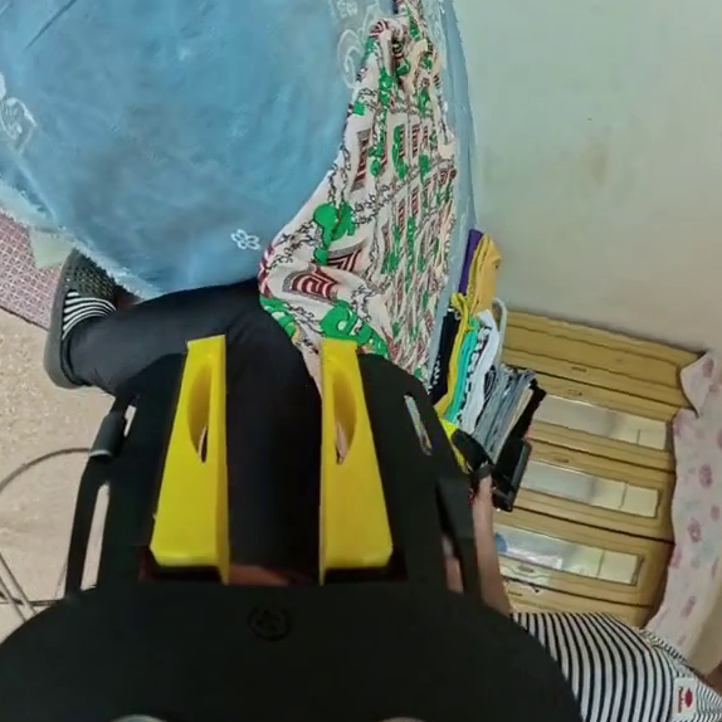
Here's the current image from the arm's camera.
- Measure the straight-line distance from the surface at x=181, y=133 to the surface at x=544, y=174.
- 4.8 feet.
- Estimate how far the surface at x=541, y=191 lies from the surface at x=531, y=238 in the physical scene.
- 1.0 feet.
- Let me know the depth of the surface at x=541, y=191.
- 4.2 feet.
